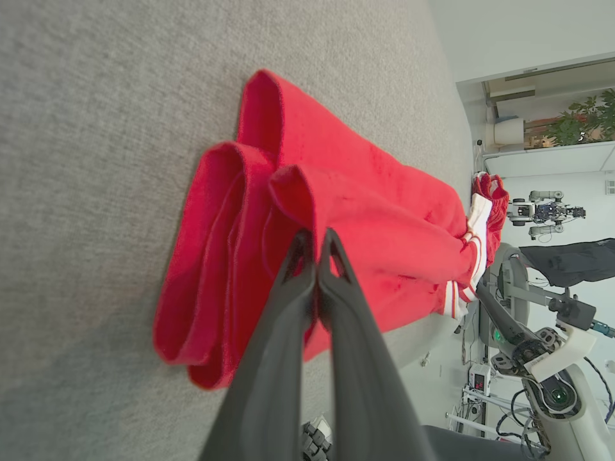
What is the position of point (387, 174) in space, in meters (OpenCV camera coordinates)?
(0.052, -0.037, 0.202)

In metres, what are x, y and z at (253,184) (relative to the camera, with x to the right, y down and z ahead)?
(-0.018, -0.016, 0.107)

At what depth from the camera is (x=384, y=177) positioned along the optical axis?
0.200 m

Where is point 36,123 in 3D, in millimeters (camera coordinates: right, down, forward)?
(-63, -25, 69)

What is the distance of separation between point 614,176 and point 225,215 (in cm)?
378.4

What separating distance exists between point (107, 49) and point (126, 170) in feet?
0.105

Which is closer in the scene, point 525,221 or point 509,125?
point 525,221

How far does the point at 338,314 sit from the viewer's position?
74 millimetres

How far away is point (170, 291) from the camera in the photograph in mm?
100

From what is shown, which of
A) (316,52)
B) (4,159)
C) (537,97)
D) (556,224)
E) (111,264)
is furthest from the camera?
(537,97)

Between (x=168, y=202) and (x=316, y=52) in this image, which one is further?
(x=316, y=52)

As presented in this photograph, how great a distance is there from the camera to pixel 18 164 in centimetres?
6.8

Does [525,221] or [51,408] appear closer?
[51,408]

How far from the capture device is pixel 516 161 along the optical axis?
9.628ft

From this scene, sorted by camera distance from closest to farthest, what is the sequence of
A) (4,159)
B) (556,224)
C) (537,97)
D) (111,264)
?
1. (4,159)
2. (111,264)
3. (556,224)
4. (537,97)

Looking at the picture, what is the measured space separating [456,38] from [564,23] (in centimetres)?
22.9

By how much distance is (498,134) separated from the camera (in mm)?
3607

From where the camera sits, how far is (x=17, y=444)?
0.079 metres

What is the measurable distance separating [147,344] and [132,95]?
78 millimetres

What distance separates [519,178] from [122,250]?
371.2cm

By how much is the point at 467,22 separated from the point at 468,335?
2.414 meters

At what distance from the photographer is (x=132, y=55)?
0.083 m

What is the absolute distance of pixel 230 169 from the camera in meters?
0.109
